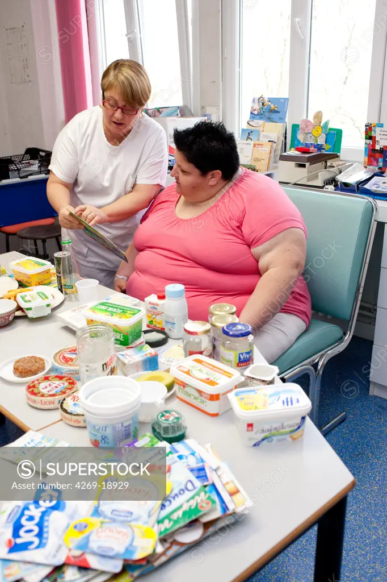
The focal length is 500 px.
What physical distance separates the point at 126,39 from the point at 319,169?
226cm

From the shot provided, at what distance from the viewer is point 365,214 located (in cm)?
174

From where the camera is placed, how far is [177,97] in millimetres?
3588

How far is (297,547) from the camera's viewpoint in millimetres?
1551

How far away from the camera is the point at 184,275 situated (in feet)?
5.85

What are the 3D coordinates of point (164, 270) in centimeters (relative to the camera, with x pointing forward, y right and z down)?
(182, -11, -7)

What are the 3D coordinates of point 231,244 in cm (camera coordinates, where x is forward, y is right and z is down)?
(170, 13, -16)

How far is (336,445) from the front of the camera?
1981 millimetres

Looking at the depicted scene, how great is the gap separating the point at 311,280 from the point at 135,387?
1.12 meters

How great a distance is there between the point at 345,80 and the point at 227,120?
87 centimetres

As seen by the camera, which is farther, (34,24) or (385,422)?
(34,24)

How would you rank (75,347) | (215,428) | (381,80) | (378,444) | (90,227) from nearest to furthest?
(215,428) < (75,347) < (90,227) < (378,444) < (381,80)

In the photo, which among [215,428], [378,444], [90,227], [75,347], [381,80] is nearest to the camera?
[215,428]

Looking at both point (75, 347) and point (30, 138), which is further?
point (30, 138)

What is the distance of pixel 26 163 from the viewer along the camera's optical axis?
362cm

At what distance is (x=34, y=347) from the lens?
4.62 ft

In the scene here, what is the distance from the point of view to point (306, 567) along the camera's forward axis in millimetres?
1481

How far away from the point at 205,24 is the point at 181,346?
102 inches

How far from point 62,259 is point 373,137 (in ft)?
5.17

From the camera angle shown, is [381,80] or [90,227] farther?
[381,80]

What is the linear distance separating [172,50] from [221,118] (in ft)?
2.31

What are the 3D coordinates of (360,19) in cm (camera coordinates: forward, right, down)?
(252, 84, -137)

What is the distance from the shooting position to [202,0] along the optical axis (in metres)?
3.10
